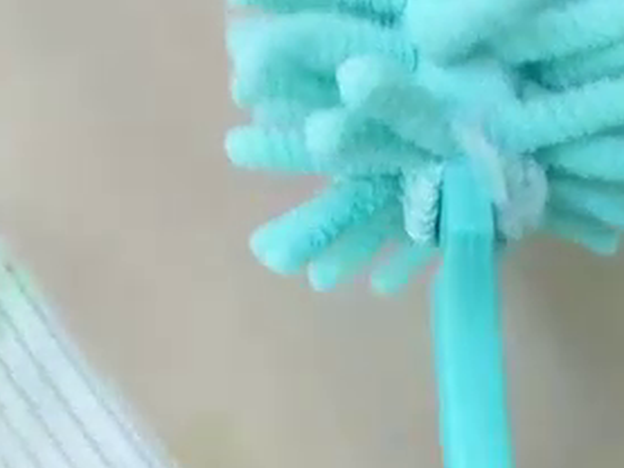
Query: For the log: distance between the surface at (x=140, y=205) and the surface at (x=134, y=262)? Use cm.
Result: approx 2.9 cm
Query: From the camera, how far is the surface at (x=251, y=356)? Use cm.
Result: Estimated at 38.0 cm.
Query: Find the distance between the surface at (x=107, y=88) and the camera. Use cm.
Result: It's roughly 42.7 cm from the lens.
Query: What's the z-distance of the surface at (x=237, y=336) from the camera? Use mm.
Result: Close to 384 mm.
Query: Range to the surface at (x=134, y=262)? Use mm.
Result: Close to 411 mm.
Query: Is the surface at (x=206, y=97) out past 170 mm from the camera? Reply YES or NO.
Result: YES
